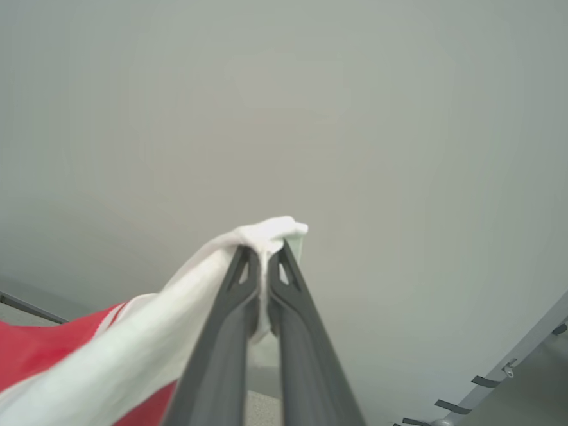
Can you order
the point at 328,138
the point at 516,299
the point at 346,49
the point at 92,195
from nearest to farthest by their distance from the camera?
1. the point at 346,49
2. the point at 328,138
3. the point at 516,299
4. the point at 92,195

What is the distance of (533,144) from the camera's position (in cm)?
39.5

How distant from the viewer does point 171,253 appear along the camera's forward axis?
0.59m

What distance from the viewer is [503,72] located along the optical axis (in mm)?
369

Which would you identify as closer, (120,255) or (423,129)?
(423,129)

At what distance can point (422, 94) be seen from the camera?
1.296ft

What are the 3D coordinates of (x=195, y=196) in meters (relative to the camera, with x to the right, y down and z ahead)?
(-0.150, -0.027, 0.521)

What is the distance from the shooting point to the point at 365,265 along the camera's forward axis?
51.5 cm

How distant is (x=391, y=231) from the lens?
0.48 meters

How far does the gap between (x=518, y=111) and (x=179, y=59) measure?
431 millimetres

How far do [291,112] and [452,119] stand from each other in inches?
7.83

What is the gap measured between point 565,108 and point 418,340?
15.57 inches

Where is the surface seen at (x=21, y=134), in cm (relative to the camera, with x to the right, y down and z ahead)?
(-49.5, -14.9, 54.0)

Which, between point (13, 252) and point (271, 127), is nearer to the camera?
point (271, 127)

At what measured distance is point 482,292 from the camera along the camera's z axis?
19.49 inches

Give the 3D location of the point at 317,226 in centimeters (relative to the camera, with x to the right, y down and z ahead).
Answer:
(5.1, 2.2, 49.9)

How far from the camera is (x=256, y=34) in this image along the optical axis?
0.40 meters

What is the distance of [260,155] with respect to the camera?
46.7 cm

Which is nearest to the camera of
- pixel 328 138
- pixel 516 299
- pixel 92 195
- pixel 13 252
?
pixel 328 138

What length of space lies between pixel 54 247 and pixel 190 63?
0.54 metres

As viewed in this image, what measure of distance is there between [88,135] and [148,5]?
0.24 m

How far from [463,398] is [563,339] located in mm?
1343
